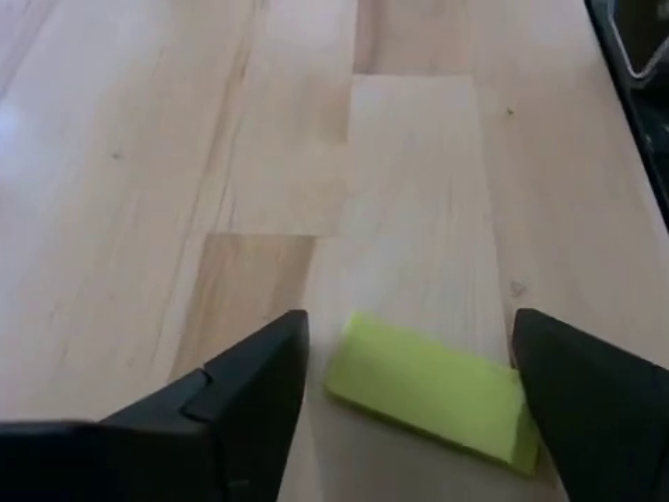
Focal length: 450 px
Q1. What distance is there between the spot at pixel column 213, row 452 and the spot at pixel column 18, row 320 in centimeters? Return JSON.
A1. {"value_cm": 9}

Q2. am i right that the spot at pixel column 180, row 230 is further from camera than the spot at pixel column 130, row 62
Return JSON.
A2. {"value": false}

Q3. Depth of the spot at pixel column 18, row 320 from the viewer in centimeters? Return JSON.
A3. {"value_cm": 12}

